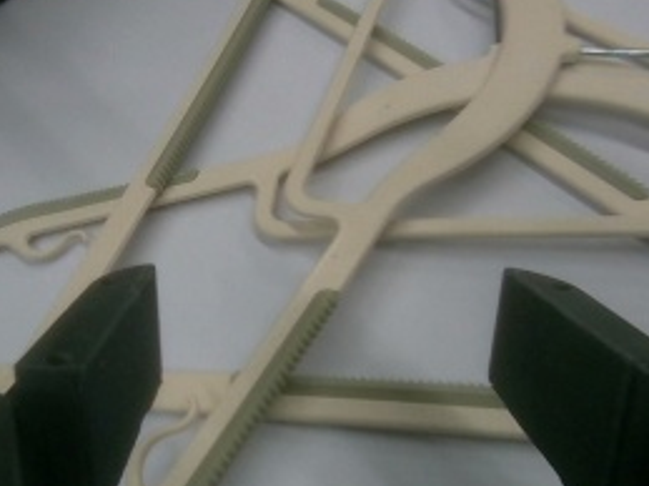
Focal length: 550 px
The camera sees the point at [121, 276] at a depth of 3.6 inches.
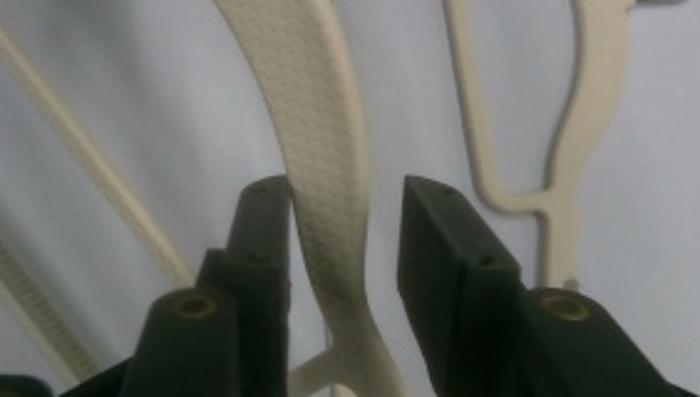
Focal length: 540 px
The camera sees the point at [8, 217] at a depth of 5.8 inches.
